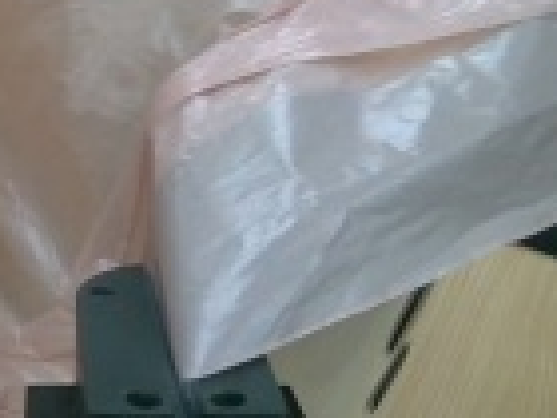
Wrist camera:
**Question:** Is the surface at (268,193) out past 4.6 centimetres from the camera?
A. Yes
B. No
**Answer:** A

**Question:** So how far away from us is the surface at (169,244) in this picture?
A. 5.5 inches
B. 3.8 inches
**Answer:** B

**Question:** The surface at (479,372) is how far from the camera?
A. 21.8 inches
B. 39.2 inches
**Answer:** A

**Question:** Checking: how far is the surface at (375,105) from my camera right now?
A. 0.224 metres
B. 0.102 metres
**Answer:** B

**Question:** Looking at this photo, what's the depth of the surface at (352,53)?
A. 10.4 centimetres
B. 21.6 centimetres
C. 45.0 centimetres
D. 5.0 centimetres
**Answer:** A

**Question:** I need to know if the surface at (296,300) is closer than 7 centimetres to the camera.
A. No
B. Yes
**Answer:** A

